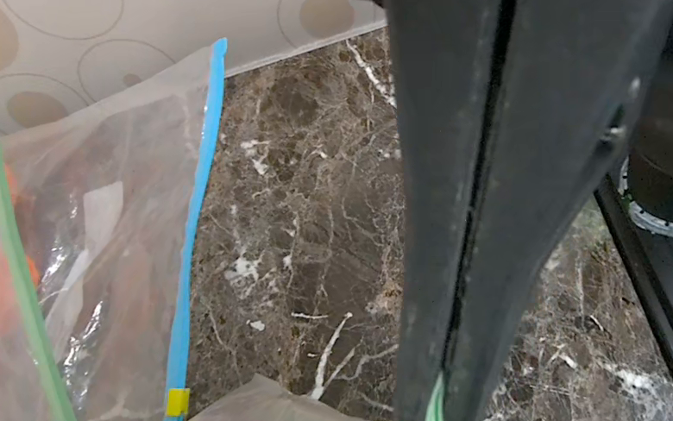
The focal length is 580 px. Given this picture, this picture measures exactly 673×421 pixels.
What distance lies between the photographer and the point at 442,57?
0.090 metres

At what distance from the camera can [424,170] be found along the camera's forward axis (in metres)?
0.094

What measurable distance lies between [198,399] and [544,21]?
386 mm

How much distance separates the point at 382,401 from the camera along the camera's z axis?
14.63 inches

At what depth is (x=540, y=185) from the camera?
8.6cm

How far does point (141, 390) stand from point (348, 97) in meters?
0.265

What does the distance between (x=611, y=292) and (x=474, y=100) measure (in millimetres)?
312

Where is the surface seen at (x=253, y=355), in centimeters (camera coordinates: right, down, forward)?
(-5.3, 9.1, 42.2)

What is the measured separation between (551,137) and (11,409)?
1.159 ft

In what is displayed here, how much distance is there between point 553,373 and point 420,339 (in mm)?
282

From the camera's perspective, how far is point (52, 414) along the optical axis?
34.8 centimetres

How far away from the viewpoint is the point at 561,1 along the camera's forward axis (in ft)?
0.260

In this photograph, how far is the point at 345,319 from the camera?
410mm

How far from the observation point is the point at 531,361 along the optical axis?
0.350 m

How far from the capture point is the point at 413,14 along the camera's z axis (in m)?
0.091

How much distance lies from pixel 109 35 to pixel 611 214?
510 millimetres

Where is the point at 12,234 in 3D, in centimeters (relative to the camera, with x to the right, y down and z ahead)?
(-18.6, 1.1, 37.7)

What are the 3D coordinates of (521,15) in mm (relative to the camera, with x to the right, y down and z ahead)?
(28, -27, 82)
